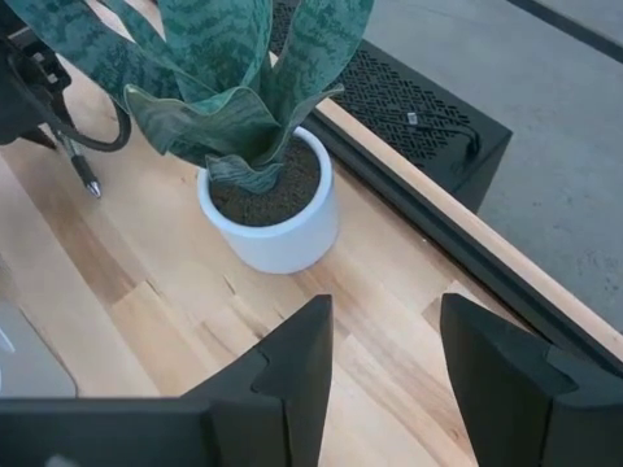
- nearest to tool tip (the potted plant vs the white pot seen at (x=280, y=248)): the potted plant
